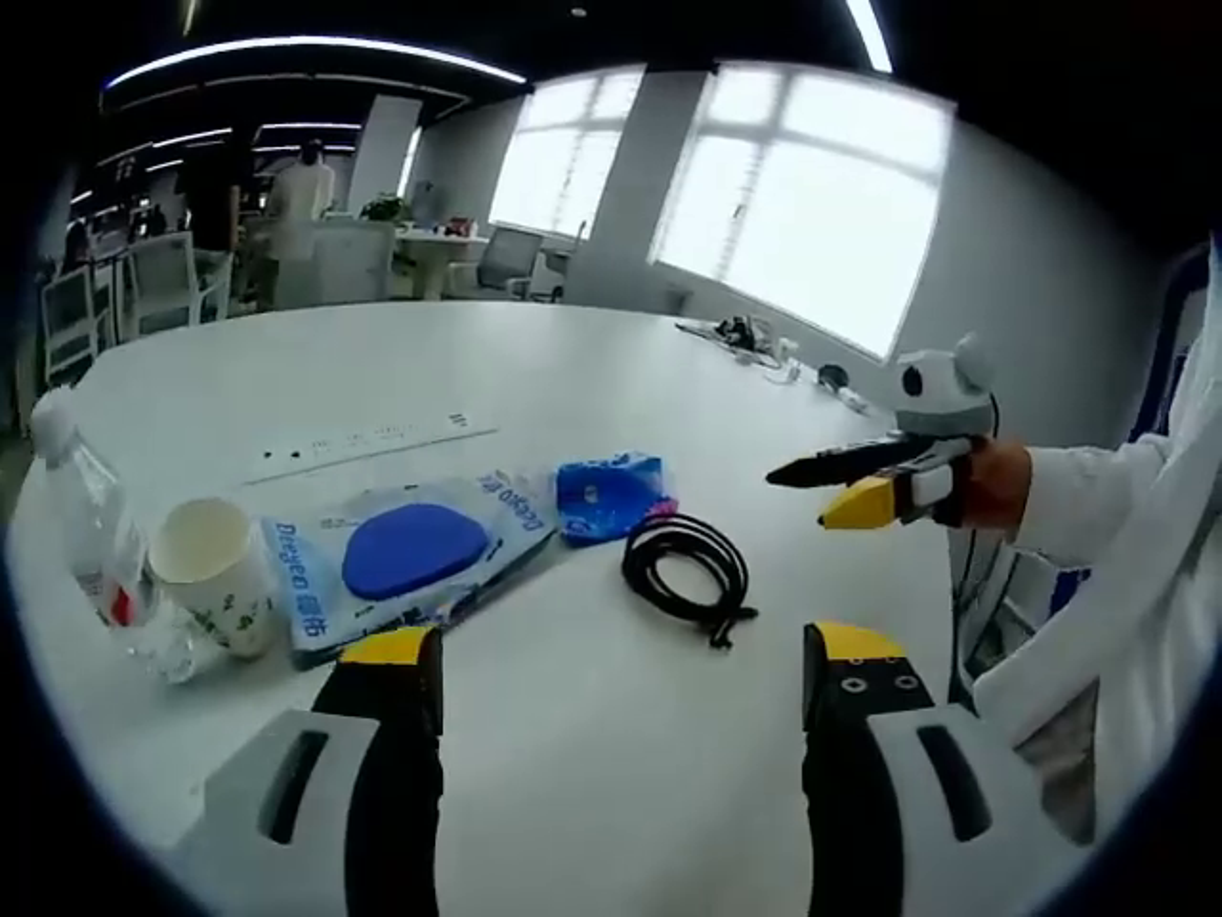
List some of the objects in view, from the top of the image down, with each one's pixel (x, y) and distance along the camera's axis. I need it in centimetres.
office chair: [505, 268]; 266.2 cm
white strip: [281, 459]; 28.1 cm
blue plastic wrapper: [600, 501]; 37.3 cm
coiled black cable: [652, 539]; 34.3 cm
blue white plastic package: [306, 547]; 20.4 cm
blue oval object: [405, 549]; 24.3 cm

